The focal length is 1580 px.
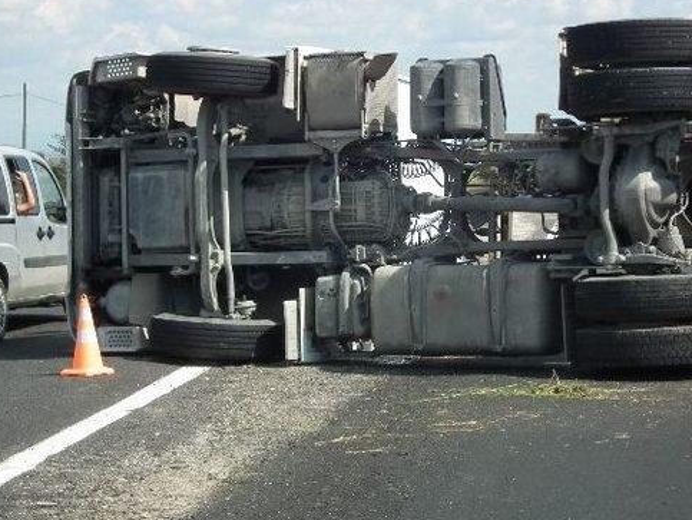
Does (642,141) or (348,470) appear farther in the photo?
(642,141)

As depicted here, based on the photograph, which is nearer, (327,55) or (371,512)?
(371,512)

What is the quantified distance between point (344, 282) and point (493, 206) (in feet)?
4.43

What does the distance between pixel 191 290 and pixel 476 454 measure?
19.8 feet

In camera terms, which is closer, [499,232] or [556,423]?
[556,423]

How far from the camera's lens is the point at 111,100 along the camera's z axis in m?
14.2

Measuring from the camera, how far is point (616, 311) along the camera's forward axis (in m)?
11.3

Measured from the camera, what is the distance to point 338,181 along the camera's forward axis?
13.1 metres

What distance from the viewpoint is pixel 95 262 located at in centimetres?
1406

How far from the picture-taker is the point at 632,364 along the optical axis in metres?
11.2

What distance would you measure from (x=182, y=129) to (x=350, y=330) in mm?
2419

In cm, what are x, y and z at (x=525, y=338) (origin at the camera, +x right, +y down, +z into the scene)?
(137, 60, 1210)

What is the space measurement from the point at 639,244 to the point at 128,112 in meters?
4.87

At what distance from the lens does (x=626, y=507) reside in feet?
22.9

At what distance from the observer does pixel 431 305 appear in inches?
488

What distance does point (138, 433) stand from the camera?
31.0 ft

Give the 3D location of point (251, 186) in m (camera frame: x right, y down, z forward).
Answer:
(-0.81, -0.63, 13.58)

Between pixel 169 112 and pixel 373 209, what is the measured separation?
7.28 feet

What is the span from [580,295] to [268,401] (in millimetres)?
2467

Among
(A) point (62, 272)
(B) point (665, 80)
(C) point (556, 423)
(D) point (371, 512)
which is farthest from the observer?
(A) point (62, 272)

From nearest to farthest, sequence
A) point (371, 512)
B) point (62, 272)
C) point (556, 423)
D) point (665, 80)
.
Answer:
point (371, 512) → point (556, 423) → point (665, 80) → point (62, 272)

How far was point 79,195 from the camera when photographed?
1398 centimetres

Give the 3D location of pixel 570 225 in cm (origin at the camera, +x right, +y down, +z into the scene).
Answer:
(180, -28, 1262)
